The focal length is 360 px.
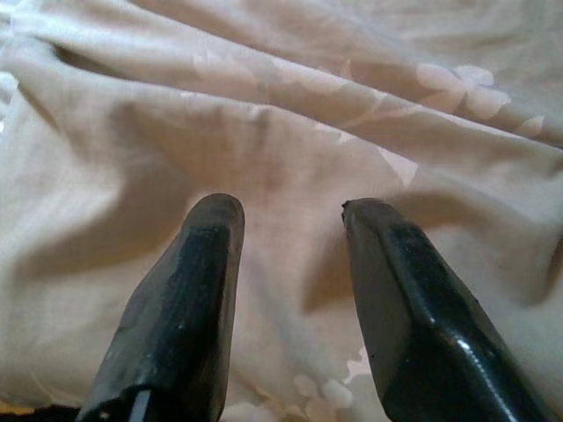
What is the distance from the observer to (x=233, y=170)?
0.479ft

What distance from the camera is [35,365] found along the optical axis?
0.14 metres

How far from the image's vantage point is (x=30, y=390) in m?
0.15

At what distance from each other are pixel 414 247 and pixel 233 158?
0.09 meters

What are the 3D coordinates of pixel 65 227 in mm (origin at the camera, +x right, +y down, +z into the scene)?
(-86, 8, 139)

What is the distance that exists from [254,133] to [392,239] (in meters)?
0.09

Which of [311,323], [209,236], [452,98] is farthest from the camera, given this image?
[452,98]

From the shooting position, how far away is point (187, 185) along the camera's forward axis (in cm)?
14.8

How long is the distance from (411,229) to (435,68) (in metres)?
0.12

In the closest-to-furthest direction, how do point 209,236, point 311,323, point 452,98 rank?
point 209,236
point 311,323
point 452,98

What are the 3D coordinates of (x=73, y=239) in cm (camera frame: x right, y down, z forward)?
(-8.3, 1.3, 14.0)

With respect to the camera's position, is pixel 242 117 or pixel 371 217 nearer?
pixel 371 217

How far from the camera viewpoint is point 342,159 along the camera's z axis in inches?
5.69

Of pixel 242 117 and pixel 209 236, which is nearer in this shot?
pixel 209 236

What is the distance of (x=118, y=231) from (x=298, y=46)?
0.362ft

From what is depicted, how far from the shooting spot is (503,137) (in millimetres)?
149

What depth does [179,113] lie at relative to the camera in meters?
0.14

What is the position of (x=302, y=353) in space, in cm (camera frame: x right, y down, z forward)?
(0.8, 5.5, 13.2)

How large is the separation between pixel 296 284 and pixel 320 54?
0.10 metres

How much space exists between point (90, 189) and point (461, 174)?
152 mm

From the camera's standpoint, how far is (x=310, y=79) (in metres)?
0.15

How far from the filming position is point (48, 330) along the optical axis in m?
0.14

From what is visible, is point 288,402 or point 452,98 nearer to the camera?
point 288,402
